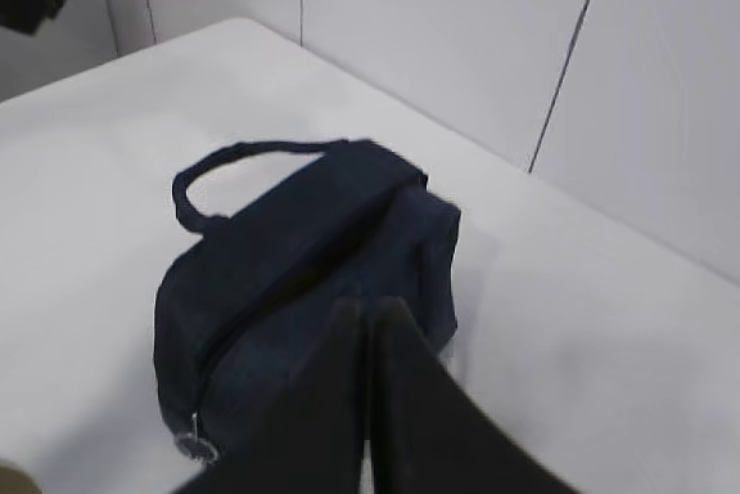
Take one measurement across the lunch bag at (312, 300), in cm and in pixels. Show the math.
True size ~ 21.2 cm
Endpoints: (156, 300), (452, 300)
Size in the image = 452 - 156 = 296 px
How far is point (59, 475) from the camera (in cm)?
46.8
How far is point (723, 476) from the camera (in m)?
0.504
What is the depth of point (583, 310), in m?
0.620
